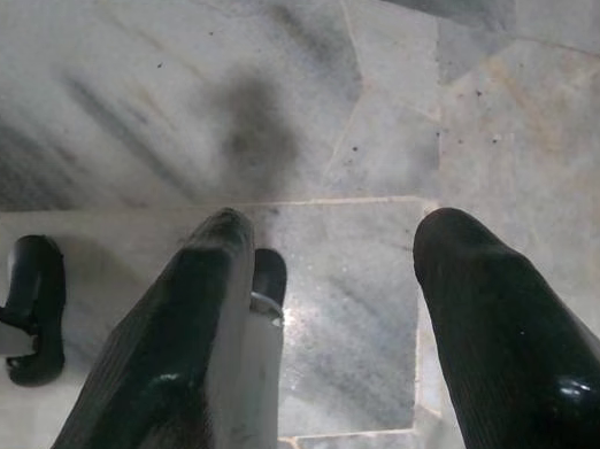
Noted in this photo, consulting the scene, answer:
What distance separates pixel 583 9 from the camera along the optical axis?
0.69 meters

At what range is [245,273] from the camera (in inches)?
3.27

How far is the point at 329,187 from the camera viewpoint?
2.156 ft

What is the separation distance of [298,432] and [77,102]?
548 millimetres

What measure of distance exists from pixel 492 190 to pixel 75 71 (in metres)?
0.62

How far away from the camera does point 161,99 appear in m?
0.64

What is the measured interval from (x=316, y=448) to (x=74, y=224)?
0.45 meters

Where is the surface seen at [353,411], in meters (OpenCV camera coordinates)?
(0.074, 0.258, 0.659)

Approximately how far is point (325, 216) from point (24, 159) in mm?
423

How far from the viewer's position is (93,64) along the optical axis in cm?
64.0

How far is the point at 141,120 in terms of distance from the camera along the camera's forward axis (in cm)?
64.3

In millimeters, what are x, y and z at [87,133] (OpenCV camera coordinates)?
(-294, -126, 640)

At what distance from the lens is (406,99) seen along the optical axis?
66.6 centimetres

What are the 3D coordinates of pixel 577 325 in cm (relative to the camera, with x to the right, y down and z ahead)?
(3.7, 1.3, 6.3)

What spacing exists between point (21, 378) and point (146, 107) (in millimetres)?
382

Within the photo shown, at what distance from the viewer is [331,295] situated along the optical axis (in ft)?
2.15

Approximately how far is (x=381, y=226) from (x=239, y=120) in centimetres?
24.9

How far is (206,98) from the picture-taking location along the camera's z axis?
64.7 cm
